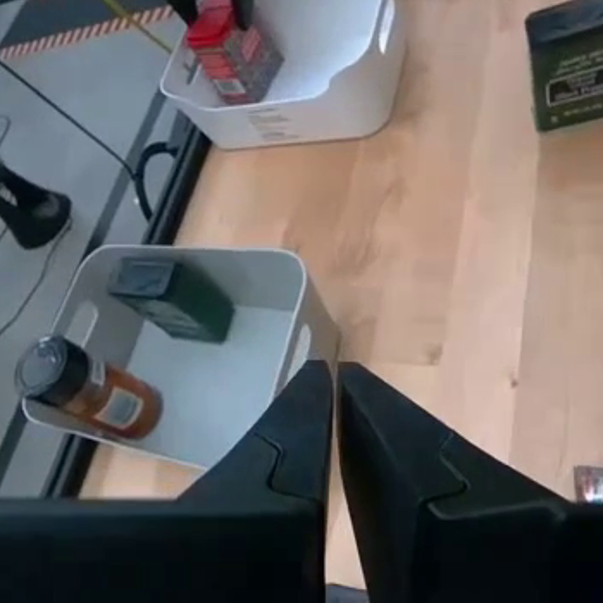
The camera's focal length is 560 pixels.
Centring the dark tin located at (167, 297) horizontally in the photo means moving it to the right.
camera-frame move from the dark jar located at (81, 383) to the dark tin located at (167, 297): 2 in right, 2 in up and 1 in forward
